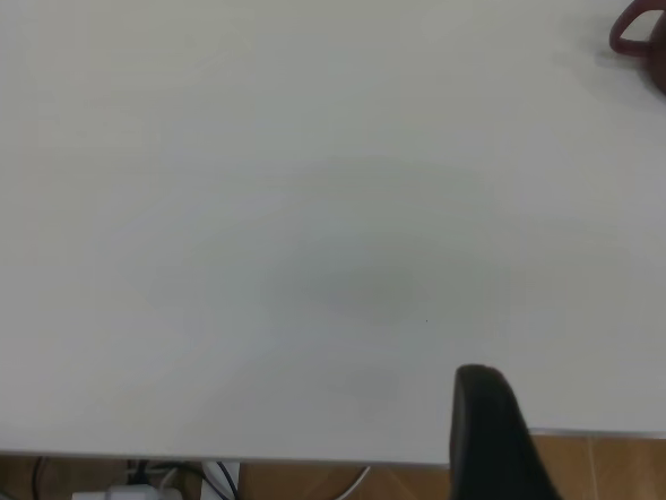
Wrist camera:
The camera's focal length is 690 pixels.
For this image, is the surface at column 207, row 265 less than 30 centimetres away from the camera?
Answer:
no
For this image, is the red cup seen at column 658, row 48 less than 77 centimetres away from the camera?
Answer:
yes
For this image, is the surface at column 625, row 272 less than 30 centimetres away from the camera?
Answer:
no
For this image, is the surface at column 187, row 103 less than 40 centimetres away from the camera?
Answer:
no
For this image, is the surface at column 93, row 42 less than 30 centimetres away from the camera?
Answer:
no
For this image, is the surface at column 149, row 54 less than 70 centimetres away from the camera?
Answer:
yes
